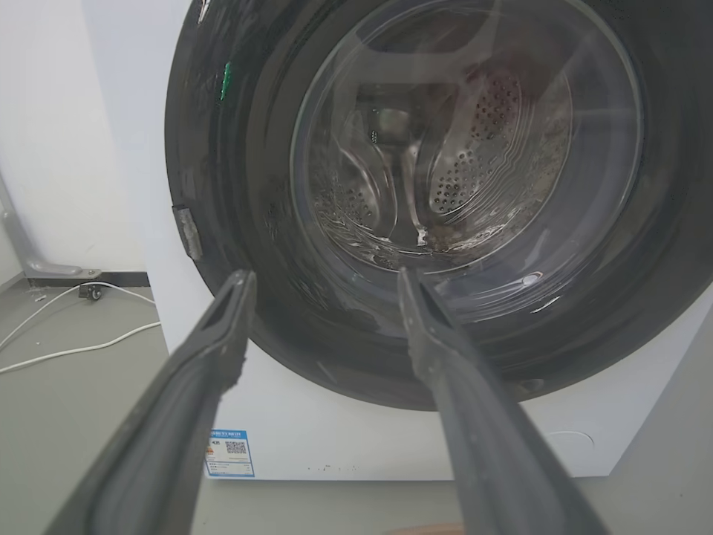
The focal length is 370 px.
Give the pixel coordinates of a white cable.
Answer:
(13, 365)

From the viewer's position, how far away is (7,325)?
871 mm

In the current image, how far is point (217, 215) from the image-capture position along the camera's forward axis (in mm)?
299

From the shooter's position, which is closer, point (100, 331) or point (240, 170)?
point (240, 170)

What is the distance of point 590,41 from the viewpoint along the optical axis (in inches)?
11.11

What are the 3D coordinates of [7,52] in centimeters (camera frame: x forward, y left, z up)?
(73.1, 79.4, 49.0)

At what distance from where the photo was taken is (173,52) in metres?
0.26

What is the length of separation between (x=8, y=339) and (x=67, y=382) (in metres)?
0.28

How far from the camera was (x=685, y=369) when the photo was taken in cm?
79.3

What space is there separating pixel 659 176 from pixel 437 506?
1.649ft

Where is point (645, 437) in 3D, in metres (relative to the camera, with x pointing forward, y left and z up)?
(0.652, -0.504, -0.297)

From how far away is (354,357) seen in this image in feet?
1.24

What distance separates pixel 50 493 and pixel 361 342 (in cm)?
57.9

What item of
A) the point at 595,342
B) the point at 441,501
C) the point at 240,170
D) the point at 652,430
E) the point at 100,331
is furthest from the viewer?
the point at 100,331

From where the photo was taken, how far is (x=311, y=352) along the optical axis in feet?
1.21

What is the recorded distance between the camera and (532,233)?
40.5 centimetres

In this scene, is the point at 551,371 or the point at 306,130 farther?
the point at 551,371

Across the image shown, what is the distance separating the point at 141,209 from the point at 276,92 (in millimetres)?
165
